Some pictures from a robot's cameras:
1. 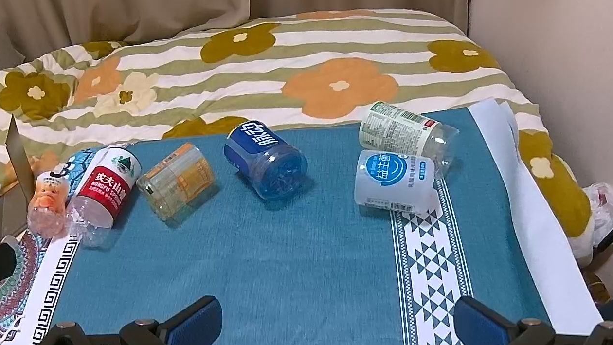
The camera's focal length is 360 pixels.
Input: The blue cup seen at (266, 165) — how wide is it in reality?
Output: ~2.4 inches
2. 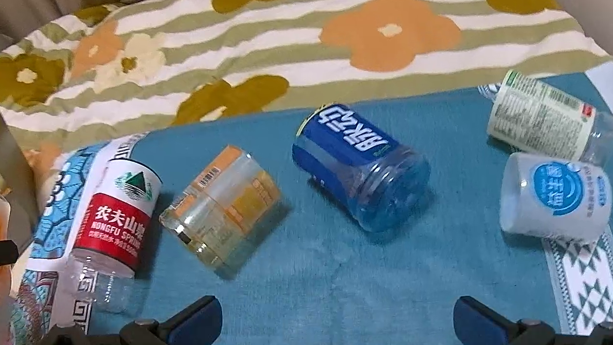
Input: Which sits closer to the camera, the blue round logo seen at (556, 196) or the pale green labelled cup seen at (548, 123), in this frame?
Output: The blue round logo
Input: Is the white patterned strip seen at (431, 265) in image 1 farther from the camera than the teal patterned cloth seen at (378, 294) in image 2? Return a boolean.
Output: True
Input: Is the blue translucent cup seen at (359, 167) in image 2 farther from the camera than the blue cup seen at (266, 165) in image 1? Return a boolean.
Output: False
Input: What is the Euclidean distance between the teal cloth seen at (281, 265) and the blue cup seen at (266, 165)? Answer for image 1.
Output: ~4.0 inches
